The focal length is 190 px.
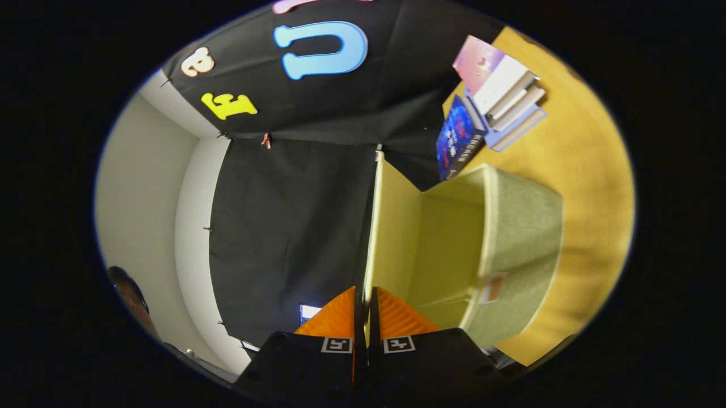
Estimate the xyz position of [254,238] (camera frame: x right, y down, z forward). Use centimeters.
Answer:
(-64.7, 18.0, 91.3)

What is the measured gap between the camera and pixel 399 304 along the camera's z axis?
0.105 m

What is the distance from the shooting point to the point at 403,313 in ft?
0.306

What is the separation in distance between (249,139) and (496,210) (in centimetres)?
138.4

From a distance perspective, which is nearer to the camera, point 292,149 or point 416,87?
point 416,87

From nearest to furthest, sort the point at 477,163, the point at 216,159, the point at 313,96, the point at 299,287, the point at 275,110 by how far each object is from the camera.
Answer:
the point at 477,163 < the point at 313,96 < the point at 275,110 < the point at 299,287 < the point at 216,159

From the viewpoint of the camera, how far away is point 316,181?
0.942 meters

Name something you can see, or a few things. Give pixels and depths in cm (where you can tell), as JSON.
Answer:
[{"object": "table", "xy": [590, 170]}, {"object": "storage box", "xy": [510, 249], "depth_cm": 13.2}]

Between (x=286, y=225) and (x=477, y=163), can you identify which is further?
(x=286, y=225)

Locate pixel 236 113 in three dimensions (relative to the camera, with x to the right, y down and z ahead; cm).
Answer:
(-70.8, -61.2, 67.4)

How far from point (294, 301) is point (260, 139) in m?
1.166

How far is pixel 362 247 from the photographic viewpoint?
2.918ft

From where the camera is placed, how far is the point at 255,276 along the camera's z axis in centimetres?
88.5

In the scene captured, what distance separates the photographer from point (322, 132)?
36.20 inches

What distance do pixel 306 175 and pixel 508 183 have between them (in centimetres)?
95.3

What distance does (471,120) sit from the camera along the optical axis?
0.308 m

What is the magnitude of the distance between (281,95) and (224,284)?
131.9 centimetres

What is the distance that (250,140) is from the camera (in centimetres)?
99.7
